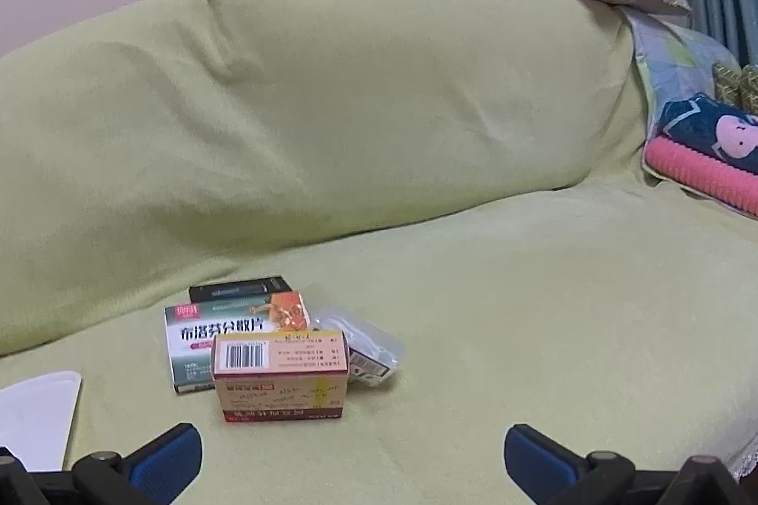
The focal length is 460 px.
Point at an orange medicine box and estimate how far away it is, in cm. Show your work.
Position in the image: (268, 375)
Opposite edges: (213, 378), (347, 373)
Span in pixels = √((347 - 213)² + (378 - 373)²) = 134 px
Real span ≈ 10.3 cm
Distance from the camera = focal length × real span / span in pixels = 460 × 10.3 / 134 = 35.4 cm
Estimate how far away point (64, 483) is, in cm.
7.8
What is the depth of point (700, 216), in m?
0.708
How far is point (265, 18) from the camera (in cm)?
58.0
